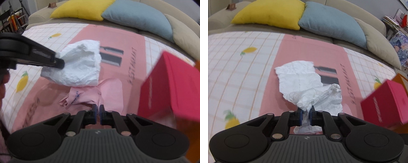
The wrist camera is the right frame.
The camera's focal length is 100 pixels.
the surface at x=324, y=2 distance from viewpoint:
82 centimeters.
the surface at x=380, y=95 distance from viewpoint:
20 centimeters.
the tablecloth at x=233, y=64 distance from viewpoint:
25 centimeters.
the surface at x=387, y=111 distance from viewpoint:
17 centimeters.
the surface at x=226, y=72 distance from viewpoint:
22 centimeters.
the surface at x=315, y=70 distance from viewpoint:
31 centimeters.
